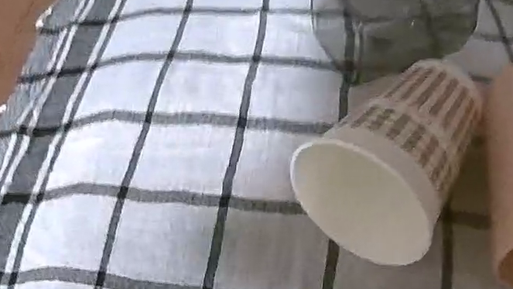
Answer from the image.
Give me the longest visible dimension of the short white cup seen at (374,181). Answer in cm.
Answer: I make the short white cup seen at (374,181) about 10.0 cm.
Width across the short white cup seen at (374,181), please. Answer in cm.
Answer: Roughly 5.7 cm.
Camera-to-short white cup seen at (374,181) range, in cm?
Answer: Depth: 19.2 cm.
